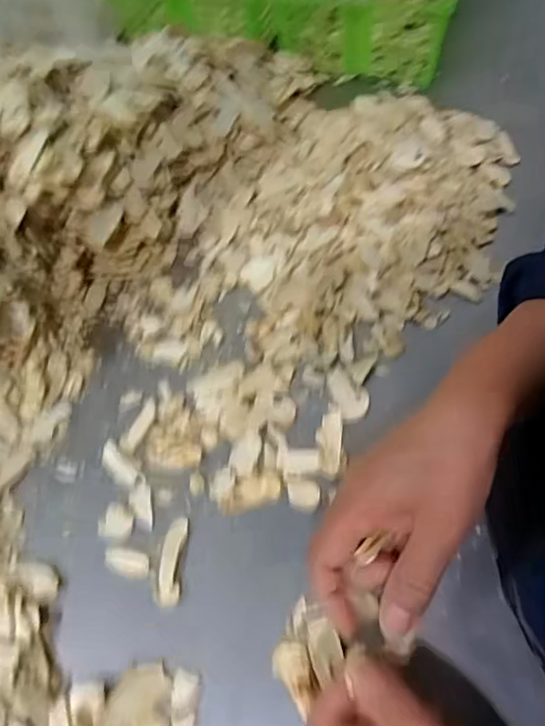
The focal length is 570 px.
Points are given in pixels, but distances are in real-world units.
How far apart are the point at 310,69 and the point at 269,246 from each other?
0.29m

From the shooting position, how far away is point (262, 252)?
0.54 meters

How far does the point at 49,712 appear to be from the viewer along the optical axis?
0.38 metres

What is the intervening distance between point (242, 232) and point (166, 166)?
0.316ft

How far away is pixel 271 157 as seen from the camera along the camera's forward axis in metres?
0.60

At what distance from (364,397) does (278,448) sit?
0.08 metres

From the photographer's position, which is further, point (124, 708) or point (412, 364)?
point (412, 364)

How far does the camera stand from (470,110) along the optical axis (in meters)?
0.61

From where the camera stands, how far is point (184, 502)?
439 mm

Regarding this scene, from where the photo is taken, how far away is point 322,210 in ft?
1.76

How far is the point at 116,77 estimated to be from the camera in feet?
1.69

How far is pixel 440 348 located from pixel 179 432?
227 mm

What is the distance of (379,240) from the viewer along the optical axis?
508 millimetres

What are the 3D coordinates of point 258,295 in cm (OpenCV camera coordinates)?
(-0.9, -6.9, 51.8)

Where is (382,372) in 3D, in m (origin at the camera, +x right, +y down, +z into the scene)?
(0.095, 0.001, 0.472)

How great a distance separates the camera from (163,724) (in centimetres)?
37.3

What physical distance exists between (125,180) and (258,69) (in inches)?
9.72

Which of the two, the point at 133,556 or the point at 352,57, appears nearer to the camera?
the point at 133,556

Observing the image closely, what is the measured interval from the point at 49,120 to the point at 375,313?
1.013 feet

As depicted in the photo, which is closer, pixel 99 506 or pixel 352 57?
pixel 99 506

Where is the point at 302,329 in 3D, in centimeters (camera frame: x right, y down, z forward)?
(2.9, -3.5, 48.9)

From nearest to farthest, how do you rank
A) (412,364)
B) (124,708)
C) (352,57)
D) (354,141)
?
1. (124,708)
2. (412,364)
3. (354,141)
4. (352,57)

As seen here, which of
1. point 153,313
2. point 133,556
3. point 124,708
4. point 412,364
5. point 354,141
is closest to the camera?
point 124,708
